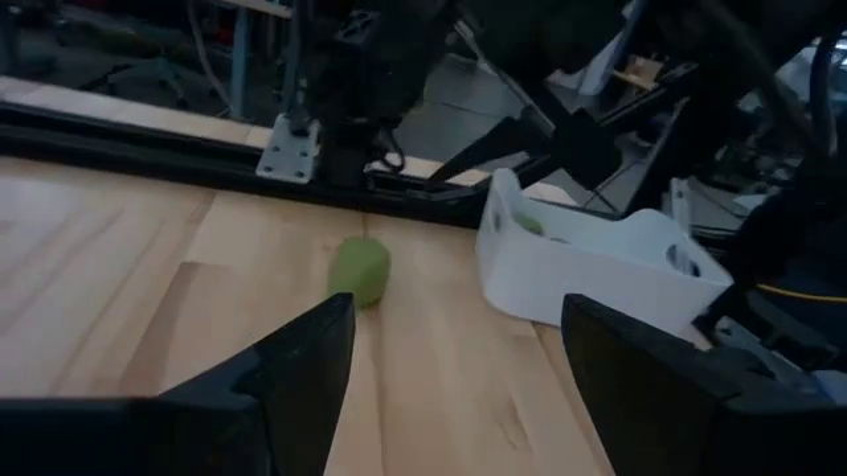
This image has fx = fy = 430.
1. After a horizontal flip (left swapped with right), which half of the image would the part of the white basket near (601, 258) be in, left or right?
left
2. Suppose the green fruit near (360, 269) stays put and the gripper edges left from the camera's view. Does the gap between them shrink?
yes
